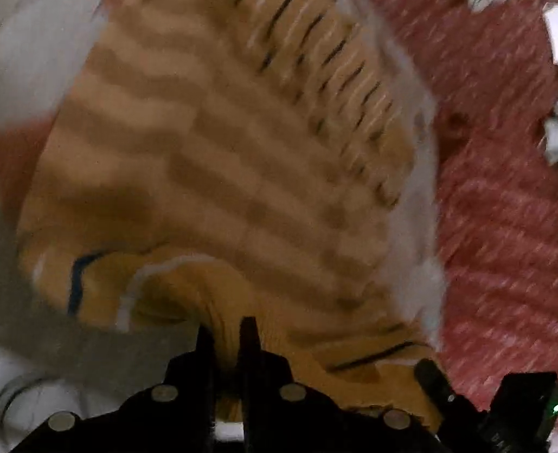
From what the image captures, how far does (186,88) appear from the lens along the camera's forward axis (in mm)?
197

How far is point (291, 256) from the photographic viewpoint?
264mm

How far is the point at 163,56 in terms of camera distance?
18.5 cm

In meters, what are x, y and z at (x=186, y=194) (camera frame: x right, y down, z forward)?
(-0.057, -0.020, 0.199)

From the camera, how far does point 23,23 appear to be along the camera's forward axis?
0.120 meters

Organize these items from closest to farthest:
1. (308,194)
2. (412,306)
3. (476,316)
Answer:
(308,194) < (412,306) < (476,316)

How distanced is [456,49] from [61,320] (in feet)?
2.737

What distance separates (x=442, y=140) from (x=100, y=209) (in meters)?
0.802

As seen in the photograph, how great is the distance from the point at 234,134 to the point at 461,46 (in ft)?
2.190

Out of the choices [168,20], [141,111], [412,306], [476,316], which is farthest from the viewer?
[476,316]

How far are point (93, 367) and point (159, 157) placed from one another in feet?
0.475

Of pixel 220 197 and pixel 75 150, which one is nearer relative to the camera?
pixel 75 150

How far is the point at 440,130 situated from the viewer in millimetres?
748

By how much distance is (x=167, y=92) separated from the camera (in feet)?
0.602

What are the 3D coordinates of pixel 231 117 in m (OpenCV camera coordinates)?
(-0.033, -0.080, 0.233)

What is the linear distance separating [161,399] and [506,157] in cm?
93.4

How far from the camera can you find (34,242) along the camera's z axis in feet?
0.403

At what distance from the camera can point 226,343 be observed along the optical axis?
10.4cm

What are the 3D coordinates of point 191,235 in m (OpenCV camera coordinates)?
(-0.053, 0.005, 0.198)

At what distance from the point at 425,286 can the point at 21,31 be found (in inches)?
25.66

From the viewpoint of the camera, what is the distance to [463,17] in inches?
20.54

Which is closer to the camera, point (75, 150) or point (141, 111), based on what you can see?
point (75, 150)

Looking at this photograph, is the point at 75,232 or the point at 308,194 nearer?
the point at 75,232
